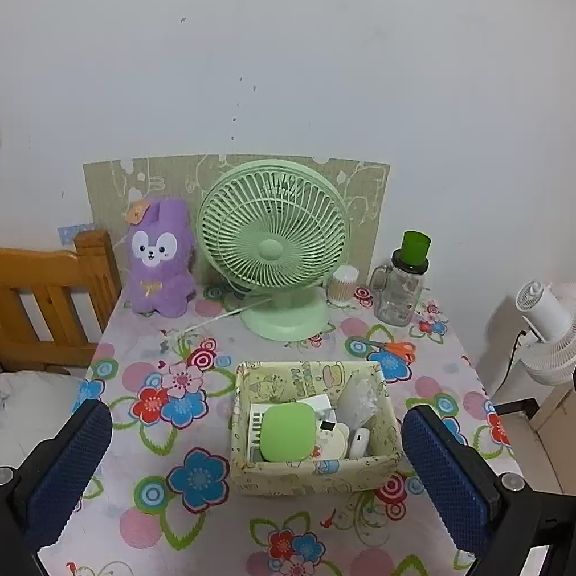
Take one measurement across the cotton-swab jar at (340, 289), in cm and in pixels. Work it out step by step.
True size ~ 8.9 cm
Edge pixels: (335, 305), (349, 265)
Apparent size = sqrt((349 - 335)**2 + (305 - 265)**2) = 42 px
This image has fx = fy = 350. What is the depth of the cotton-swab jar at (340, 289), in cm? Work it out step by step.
Distance = focal length * true size / apparent size = 350 * 8.9 / 42 = 74.2 cm
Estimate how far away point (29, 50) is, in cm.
42.7
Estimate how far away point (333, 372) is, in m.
0.470
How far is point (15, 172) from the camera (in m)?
0.581
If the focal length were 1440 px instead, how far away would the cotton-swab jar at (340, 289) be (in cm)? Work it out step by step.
Distance = focal length * true size / apparent size = 1440 * 8.9 / 42 = 305.1 cm
